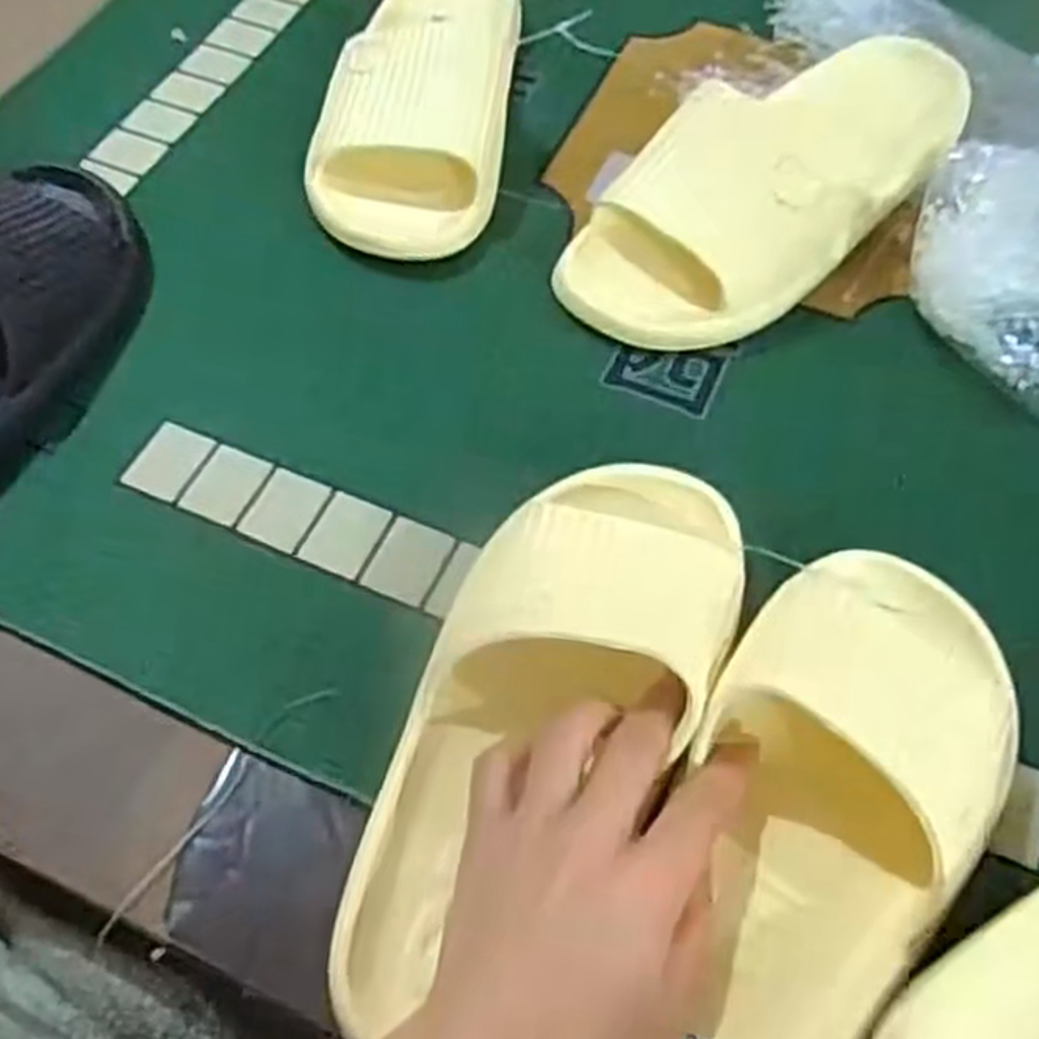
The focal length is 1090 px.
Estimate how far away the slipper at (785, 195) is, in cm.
54.9
